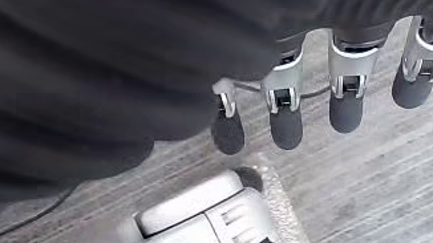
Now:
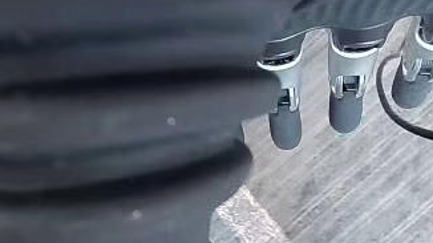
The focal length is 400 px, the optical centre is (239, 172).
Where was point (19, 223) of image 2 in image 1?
moved
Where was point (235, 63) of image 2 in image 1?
on the gripper
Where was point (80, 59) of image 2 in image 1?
on the gripper
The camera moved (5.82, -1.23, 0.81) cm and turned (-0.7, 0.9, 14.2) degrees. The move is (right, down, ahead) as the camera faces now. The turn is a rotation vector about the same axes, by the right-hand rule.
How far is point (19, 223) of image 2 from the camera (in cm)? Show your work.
Same point in image 1: it moved, so can't triangulate
Depth ≈ 5.1 cm
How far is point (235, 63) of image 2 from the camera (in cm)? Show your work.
Same point in image 1: it moves with the camera, so can't triangulate
Depth ≈ 5.8 cm
